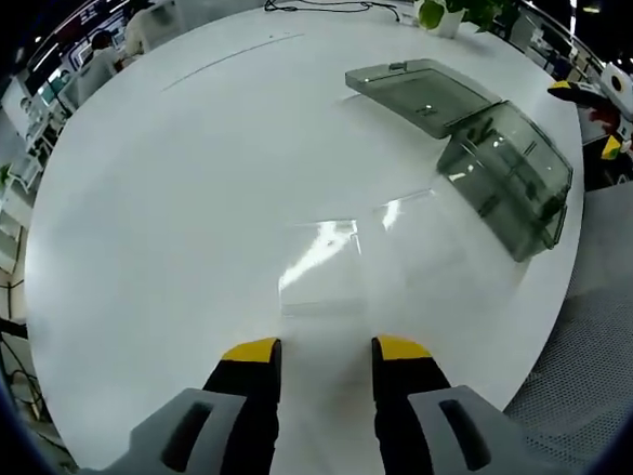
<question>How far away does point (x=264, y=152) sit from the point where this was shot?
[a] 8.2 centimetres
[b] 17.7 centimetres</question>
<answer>[b]</answer>
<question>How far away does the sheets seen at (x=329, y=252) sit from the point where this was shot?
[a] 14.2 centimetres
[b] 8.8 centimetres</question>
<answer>[a]</answer>
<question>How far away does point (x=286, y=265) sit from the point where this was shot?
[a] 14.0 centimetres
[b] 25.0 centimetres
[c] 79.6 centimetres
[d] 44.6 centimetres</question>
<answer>[a]</answer>
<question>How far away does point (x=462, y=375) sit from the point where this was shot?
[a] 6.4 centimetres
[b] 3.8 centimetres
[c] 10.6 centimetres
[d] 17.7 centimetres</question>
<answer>[c]</answer>
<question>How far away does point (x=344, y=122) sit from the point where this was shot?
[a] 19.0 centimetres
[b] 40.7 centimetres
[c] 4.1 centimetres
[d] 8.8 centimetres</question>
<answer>[a]</answer>
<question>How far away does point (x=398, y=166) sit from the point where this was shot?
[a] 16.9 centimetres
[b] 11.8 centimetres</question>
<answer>[a]</answer>
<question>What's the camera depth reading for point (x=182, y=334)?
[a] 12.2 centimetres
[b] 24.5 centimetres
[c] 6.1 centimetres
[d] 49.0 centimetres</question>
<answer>[a]</answer>
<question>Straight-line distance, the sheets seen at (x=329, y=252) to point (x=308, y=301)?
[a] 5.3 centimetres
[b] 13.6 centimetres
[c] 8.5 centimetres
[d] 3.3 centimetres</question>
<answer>[d]</answer>
